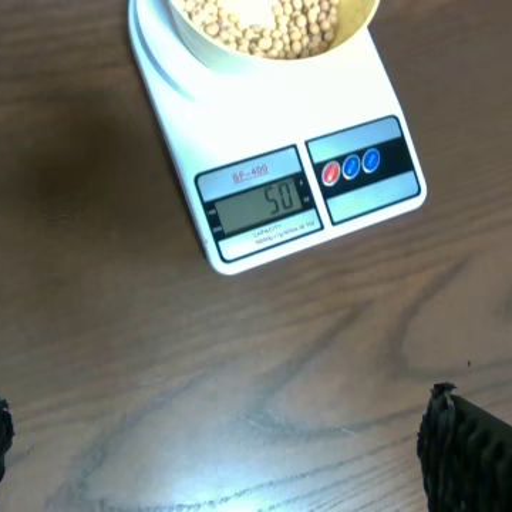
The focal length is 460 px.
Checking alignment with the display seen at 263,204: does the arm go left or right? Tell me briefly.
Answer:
Right, judging by the image.
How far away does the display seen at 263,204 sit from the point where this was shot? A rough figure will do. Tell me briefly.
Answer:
28 centimeters.
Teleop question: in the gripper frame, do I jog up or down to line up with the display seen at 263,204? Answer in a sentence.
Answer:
For pointing at the display seen at 263,204, the required vertical shift in the gripper's own frame is down.
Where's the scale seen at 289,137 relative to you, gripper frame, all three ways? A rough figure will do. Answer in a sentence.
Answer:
That's 4 centimeters right, 1 centimeter up and 21 centimeters forward.
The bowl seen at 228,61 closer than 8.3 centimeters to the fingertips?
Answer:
no
